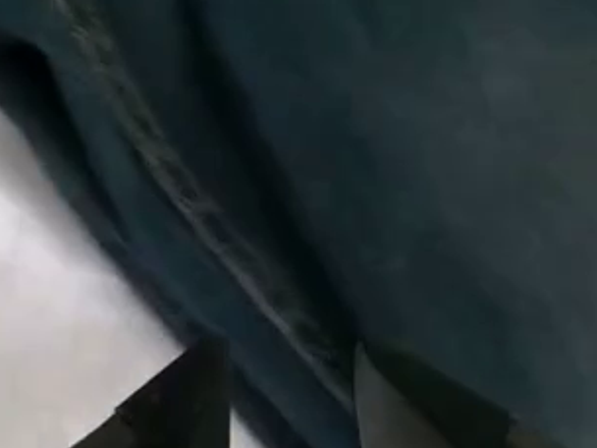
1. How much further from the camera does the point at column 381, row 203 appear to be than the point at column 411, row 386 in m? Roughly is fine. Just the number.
0.10
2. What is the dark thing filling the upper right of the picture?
It is a piece of dark bluish fabric.
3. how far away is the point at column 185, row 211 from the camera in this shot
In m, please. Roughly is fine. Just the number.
0.16
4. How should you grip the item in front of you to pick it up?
Pinch a raised fold or the edge between your fingers and lift gently, since it is soft and flexible.
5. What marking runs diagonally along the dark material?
A lighter, worn-looking, mottled line like a seam or ridge runs along it.
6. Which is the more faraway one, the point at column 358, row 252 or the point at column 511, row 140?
point at column 511, row 140
